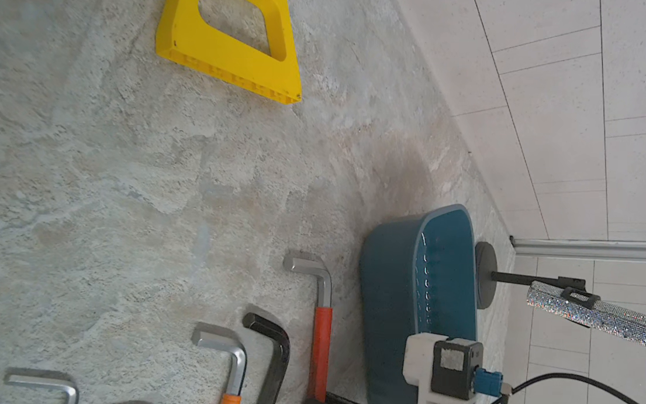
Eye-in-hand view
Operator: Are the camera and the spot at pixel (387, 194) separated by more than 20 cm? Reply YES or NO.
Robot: YES.
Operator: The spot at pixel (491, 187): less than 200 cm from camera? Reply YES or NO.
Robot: YES.
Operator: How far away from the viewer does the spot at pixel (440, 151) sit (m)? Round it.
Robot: Approximately 0.52 m.
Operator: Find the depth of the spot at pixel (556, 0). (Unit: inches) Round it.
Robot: Approximately 15 in.
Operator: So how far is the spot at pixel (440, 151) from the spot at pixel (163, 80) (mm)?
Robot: Approximately 372 mm.
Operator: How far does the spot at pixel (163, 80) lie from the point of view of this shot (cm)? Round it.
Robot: Approximately 23 cm.
